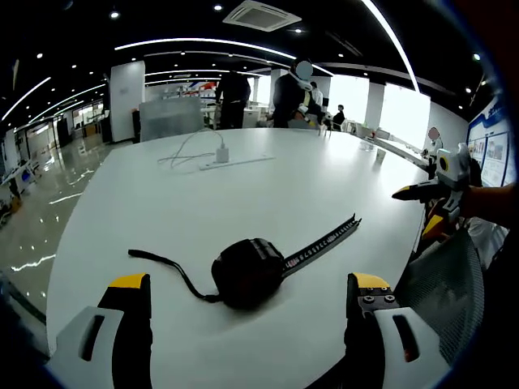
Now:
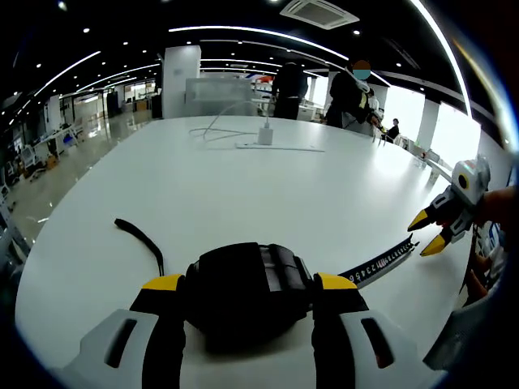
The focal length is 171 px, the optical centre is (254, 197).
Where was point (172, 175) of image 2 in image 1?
[157, 204]
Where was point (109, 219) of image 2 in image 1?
[121, 250]
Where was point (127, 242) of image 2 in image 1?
[146, 266]
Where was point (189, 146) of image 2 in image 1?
[159, 174]
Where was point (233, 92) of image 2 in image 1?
[183, 110]
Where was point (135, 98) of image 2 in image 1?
[83, 123]
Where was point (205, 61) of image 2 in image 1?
[149, 75]
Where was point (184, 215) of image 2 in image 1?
[182, 235]
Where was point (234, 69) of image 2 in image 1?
[177, 79]
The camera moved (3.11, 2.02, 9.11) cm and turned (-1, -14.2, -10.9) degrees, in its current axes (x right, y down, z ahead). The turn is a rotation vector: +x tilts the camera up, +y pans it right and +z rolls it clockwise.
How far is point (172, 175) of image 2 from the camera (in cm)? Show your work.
Same point in image 1: (157, 204)
Lens distortion: too large to triangulate
Depth by eye ≈ 31.2 cm
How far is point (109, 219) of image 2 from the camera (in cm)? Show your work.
Same point in image 1: (121, 250)
Lens distortion: too large to triangulate
Depth by eye ≈ 19.4 cm
